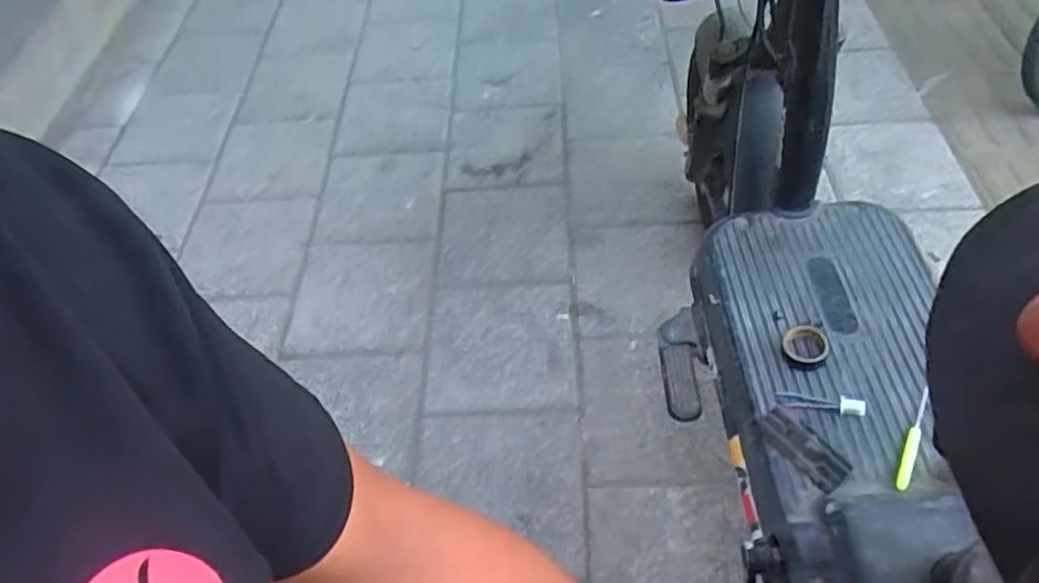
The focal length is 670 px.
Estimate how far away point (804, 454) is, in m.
0.580
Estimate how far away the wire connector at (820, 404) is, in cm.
62.1
